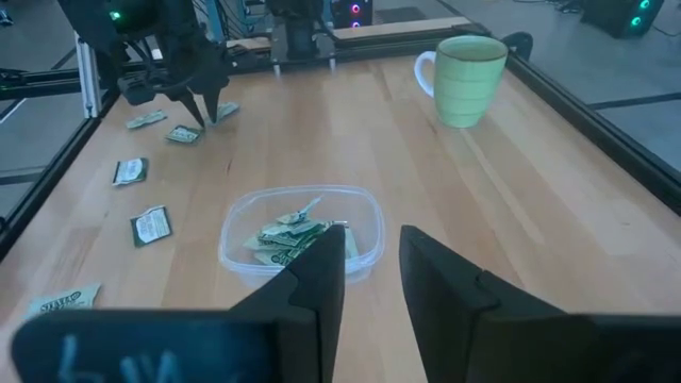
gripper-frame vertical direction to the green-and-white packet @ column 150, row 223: down
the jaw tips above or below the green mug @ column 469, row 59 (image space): below
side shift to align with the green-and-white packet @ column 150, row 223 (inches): 8.8 left
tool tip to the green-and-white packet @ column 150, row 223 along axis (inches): 9.9
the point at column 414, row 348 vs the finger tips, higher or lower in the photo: lower
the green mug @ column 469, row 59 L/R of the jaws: right
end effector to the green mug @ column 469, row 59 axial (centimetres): 35.7
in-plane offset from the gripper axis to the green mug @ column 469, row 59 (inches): 5.8 right; 2.3 up
